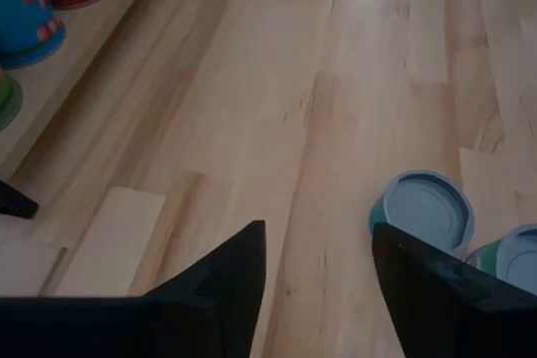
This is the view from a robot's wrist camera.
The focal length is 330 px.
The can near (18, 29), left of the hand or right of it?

left

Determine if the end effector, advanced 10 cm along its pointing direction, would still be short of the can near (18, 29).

yes

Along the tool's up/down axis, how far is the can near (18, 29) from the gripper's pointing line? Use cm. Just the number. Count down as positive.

-7.9

